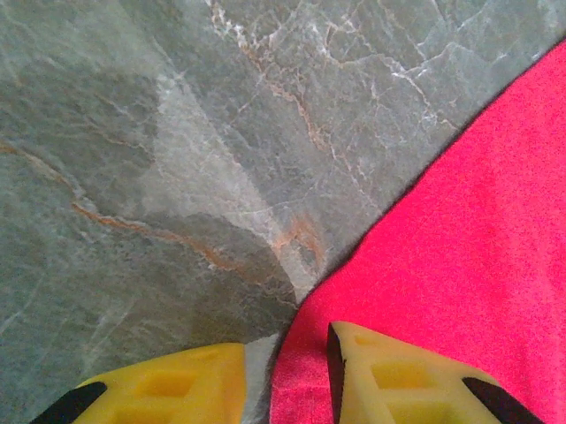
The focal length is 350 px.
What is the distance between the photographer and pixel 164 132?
7.1cm

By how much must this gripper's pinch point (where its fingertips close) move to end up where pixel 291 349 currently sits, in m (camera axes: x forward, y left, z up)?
(0.005, -0.002, -0.004)

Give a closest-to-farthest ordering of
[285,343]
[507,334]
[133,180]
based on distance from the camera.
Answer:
[133,180]
[285,343]
[507,334]

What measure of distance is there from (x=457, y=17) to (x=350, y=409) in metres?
0.111

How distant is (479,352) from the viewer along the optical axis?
0.465 ft

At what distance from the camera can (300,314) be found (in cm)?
9.9

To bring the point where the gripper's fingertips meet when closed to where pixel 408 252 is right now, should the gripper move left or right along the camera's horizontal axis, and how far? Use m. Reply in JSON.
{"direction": "right", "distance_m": 0.041}

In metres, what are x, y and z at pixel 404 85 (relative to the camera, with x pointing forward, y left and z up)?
(0.099, -0.036, 0.037)

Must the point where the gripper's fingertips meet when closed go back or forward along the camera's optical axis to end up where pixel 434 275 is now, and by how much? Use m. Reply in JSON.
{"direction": "forward", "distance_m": 0.027}

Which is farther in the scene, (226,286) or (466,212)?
(466,212)

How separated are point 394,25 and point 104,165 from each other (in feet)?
0.268

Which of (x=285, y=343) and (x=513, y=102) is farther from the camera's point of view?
(x=513, y=102)

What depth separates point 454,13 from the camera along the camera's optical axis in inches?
4.06

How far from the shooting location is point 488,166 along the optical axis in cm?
12.4

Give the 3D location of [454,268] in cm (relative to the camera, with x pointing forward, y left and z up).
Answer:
(12.5, -6.3, -2.0)

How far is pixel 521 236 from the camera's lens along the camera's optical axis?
0.141 metres

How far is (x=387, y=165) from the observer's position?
0.103m

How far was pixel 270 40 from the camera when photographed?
77 millimetres

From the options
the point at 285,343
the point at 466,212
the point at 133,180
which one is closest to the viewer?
the point at 133,180

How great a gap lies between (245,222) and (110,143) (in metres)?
0.034

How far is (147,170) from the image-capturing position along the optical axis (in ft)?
0.233

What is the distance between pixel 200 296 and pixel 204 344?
0.012m

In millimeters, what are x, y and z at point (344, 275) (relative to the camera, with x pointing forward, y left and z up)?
(103, -20, -18)

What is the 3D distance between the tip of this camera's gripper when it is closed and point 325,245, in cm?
2.9

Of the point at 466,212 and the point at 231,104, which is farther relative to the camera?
the point at 466,212

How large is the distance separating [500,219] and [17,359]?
152 millimetres

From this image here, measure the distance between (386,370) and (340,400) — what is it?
0.015 metres
